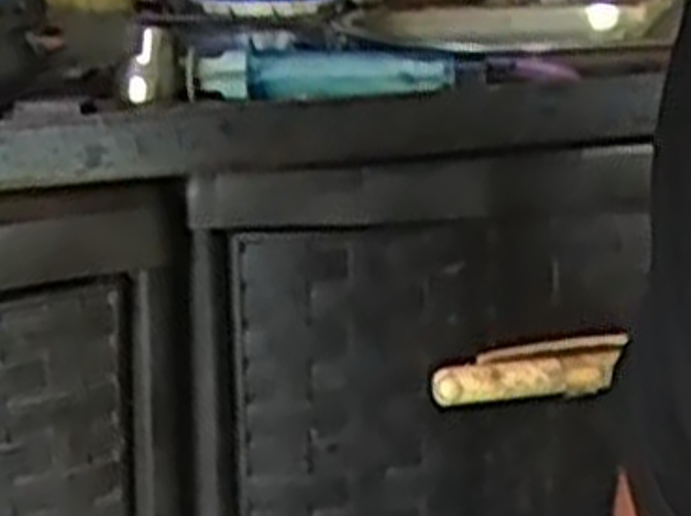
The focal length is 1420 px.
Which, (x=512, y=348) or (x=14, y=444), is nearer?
(x=14, y=444)

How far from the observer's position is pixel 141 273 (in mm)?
550

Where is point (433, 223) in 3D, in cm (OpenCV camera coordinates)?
(3.6, -1.4, 58.4)

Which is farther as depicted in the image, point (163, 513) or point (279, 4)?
point (279, 4)

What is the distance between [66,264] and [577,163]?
211 mm

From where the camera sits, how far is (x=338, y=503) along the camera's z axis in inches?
24.40

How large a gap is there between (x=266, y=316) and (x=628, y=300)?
163 millimetres

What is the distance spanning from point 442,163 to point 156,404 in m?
0.151

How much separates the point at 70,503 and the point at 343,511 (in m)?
0.122

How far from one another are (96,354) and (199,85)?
4.49 inches

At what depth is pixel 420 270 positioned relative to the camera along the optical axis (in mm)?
591

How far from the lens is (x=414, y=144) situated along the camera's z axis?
0.557 metres

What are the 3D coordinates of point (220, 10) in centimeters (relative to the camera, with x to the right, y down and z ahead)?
(-7.4, -14.6, 82.6)

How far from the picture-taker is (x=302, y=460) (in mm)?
612

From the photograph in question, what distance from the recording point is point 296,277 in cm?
58.3

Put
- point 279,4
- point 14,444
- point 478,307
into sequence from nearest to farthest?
point 14,444 → point 478,307 → point 279,4

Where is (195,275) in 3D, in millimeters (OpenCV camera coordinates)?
(-61, 7, 572)

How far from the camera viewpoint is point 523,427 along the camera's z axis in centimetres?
63.1

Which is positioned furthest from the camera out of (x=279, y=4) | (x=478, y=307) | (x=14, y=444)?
(x=279, y=4)

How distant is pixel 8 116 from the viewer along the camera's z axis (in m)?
0.517

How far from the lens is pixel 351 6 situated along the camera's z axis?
86.9 centimetres

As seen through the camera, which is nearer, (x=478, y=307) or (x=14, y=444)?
(x=14, y=444)

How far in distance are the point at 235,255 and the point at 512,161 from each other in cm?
11.8
